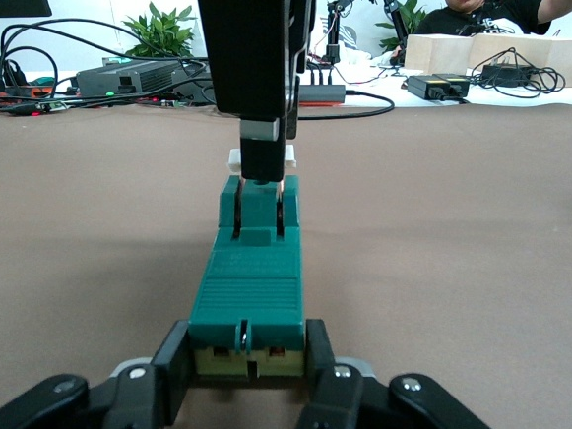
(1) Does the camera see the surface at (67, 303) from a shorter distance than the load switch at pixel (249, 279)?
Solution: nope
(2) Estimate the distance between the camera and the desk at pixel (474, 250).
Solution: 23.3cm
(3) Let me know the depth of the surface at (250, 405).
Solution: 14.0cm
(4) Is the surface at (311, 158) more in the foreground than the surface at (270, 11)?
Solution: nope
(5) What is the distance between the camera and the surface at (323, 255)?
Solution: 23.1cm
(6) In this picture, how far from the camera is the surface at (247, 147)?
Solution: 17.4cm
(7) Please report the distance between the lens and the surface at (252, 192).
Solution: 19.4cm
